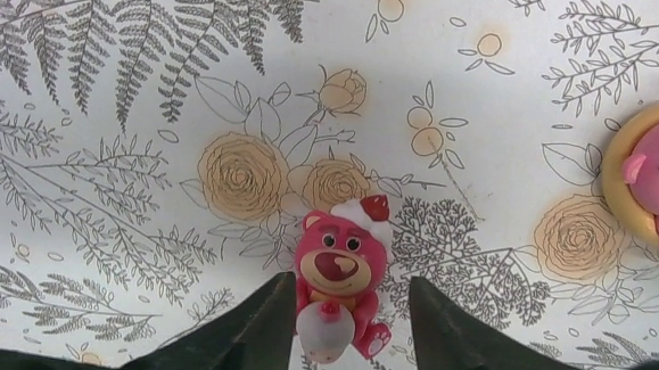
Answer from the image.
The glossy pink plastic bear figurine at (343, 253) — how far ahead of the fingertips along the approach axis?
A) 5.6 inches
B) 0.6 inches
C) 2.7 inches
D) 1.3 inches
B)
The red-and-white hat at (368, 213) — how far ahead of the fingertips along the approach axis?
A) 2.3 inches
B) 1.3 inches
B)
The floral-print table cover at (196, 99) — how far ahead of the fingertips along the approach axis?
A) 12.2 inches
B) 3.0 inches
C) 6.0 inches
B)
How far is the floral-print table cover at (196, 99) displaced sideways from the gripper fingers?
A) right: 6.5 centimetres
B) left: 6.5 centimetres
B)
